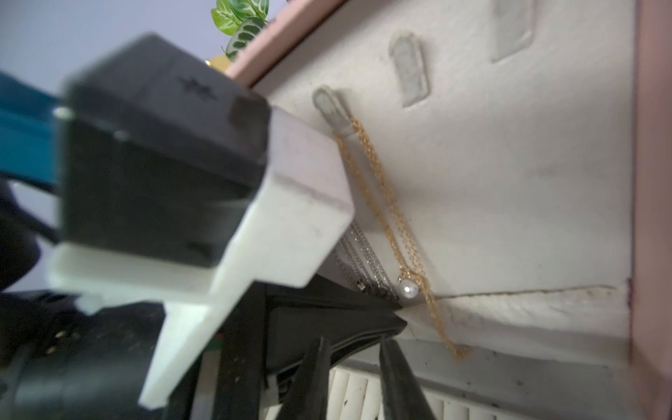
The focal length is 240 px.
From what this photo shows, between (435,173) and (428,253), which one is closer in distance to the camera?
(435,173)

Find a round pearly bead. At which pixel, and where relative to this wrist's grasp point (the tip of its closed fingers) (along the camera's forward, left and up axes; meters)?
[408, 289], offset (0.045, -0.039, 0.007)

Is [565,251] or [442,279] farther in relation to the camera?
[442,279]

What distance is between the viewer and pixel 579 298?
0.099 m

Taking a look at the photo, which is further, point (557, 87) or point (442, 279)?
point (442, 279)

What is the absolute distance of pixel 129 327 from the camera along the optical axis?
92 mm

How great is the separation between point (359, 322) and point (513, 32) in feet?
0.417

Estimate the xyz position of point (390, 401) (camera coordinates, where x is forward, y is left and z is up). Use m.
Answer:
(0.076, -0.016, -0.058)

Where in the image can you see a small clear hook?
(332, 112)

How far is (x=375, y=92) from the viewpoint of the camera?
0.080 meters

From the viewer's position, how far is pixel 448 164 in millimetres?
90

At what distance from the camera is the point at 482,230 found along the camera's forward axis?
0.104m

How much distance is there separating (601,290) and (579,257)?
0.72 inches

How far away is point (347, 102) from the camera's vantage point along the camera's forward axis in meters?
0.086

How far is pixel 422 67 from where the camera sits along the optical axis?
0.070 metres

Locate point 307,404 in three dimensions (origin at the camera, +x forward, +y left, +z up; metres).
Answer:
(0.066, 0.010, -0.050)

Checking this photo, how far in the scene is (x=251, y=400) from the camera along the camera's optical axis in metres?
0.084

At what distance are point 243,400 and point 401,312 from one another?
10.2 cm
